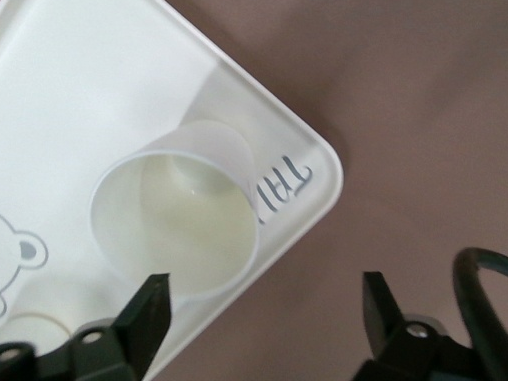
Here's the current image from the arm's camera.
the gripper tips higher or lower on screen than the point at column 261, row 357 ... Higher.
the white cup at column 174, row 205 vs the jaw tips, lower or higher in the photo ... Higher.
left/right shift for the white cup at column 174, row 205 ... 6.0 cm left.
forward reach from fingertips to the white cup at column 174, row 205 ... 7.4 cm.
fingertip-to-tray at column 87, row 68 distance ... 16.7 cm.
